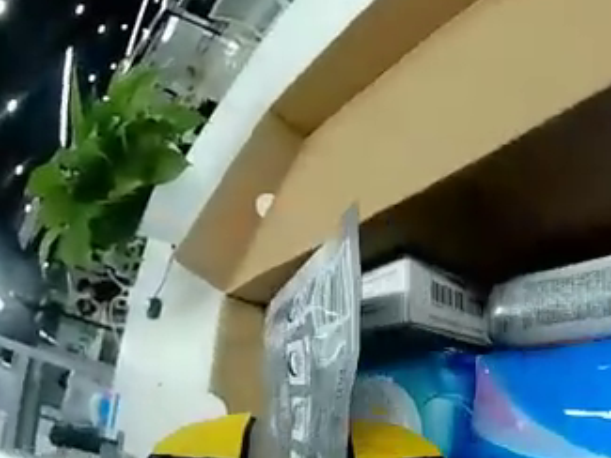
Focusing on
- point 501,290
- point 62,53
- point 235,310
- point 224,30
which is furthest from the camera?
point 224,30

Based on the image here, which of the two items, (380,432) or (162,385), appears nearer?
(380,432)

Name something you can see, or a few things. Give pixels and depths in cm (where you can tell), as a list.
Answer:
- potted plant (102, 169): 52.0 cm
- small white carton (418, 295): 14.4 cm
- silver tube (610, 288): 10.2 cm
- pouch (313, 366)

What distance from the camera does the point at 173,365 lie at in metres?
0.64

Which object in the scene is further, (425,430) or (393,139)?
(393,139)

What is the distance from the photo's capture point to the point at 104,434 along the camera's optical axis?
1.10 meters

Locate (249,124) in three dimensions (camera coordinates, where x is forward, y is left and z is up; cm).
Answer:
(72.7, 10.5, 19.8)

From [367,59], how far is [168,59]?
587.5 centimetres

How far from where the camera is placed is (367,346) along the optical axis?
0.538 feet

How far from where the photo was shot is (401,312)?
0.14 metres

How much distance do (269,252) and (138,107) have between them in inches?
16.57

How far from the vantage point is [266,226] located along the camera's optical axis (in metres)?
0.25

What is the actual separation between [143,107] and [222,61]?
16.222ft

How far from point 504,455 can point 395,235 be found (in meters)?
0.09

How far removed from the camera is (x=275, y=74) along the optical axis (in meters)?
0.70

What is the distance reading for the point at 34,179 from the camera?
48.7cm

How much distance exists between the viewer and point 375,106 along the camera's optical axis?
217 mm

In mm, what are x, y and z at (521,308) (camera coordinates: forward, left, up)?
(132, -82, -29)
